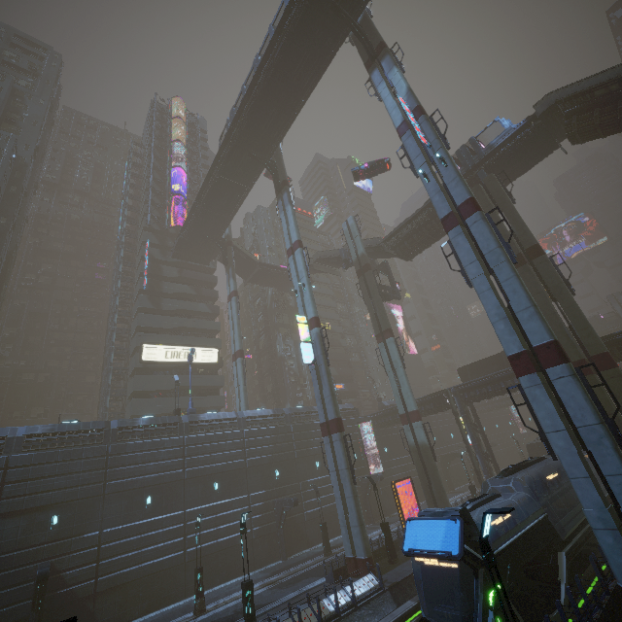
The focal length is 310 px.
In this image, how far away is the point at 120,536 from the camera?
23.5 m

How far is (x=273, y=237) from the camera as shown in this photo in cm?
6781

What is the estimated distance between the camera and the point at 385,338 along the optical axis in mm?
34969

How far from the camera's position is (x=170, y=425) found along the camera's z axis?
96.8 feet

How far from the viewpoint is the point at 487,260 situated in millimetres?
16750

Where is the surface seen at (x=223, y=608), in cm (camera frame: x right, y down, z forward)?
(-585, 1980, 2067)

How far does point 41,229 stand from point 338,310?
6720cm

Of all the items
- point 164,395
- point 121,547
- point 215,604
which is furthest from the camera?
point 164,395

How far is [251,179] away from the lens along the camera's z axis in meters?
40.1

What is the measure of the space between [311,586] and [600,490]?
18619 mm

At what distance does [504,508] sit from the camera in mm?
6789

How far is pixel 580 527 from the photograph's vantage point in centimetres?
1585

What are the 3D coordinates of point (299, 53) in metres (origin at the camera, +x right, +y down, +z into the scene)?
(-1.04, -23.94, 28.97)

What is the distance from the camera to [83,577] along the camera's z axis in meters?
21.4

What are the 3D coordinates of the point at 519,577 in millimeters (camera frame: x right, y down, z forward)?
(7661, 9805, 11430)

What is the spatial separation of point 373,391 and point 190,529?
1699 inches

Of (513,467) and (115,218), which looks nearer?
(513,467)

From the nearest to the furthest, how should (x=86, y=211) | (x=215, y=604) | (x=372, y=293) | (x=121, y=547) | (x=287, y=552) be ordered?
(x=215, y=604) < (x=121, y=547) < (x=287, y=552) < (x=372, y=293) < (x=86, y=211)

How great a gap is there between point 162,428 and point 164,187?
1679 inches

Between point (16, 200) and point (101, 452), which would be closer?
point (101, 452)

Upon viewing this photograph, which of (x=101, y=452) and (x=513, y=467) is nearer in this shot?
(x=513, y=467)

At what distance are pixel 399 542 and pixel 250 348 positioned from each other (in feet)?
148

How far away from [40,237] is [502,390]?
8805 centimetres
